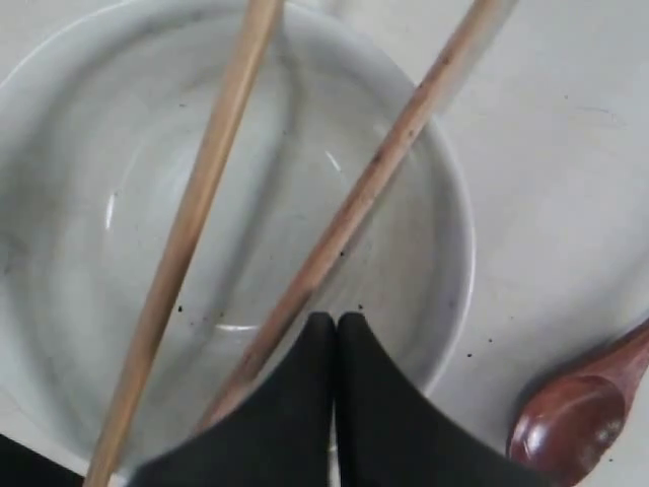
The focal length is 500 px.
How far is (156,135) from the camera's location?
0.158m

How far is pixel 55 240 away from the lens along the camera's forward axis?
0.480 feet

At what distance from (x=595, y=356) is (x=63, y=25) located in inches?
8.45

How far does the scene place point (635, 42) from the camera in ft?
0.544

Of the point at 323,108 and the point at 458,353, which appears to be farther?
the point at 458,353

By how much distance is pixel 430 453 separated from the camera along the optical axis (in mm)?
62

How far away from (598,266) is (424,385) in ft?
0.299

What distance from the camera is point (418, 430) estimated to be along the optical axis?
0.069 metres

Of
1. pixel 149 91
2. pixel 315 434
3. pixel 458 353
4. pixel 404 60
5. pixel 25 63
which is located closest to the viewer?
pixel 315 434

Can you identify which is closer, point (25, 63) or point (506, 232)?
point (25, 63)

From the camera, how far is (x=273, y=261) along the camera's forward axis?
0.173 metres

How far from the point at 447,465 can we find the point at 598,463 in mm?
177

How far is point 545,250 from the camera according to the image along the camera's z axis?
0.179 m

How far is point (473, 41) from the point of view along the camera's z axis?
165mm

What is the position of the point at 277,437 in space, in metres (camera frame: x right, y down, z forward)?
(-0.006, 0.028, 0.065)

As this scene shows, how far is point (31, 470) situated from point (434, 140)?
0.199 meters

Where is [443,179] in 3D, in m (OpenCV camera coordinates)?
(0.029, -0.011, 0.122)

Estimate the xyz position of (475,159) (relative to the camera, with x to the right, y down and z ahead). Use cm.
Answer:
(5.2, -2.2, 17.3)

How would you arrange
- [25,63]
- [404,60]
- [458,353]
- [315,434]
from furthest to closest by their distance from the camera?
[458,353] → [404,60] → [25,63] → [315,434]

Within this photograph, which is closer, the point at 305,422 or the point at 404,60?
the point at 305,422

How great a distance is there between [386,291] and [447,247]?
35mm

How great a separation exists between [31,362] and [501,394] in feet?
0.517

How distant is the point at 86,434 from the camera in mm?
137
